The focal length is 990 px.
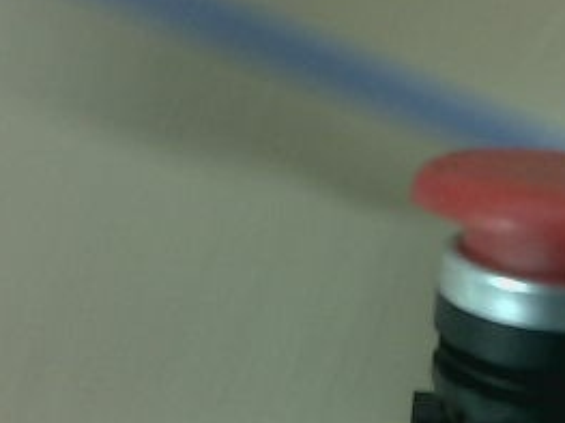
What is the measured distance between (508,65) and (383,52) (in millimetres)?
34

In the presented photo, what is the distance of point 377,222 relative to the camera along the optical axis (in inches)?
10.50

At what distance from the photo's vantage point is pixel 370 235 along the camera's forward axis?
0.27 m

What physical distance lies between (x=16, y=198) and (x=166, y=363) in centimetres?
5.9

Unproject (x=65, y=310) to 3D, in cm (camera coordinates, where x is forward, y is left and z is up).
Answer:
(27.5, 5.6, -2.6)

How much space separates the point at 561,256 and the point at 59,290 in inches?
6.90

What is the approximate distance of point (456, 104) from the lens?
0.26 m

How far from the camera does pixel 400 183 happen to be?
26.5cm

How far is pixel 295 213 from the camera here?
0.880 ft

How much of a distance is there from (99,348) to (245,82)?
8.1 cm

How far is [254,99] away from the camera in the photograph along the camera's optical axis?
0.876 feet

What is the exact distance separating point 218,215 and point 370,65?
0.06 meters

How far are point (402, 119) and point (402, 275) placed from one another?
42 millimetres

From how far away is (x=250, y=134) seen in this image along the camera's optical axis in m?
0.27

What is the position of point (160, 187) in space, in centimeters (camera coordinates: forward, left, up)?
(27.1, 3.2, 0.6)

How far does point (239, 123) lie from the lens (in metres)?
0.27

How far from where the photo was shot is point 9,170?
0.27m

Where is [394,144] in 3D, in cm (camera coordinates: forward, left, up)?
(26.5, -3.0, 1.8)
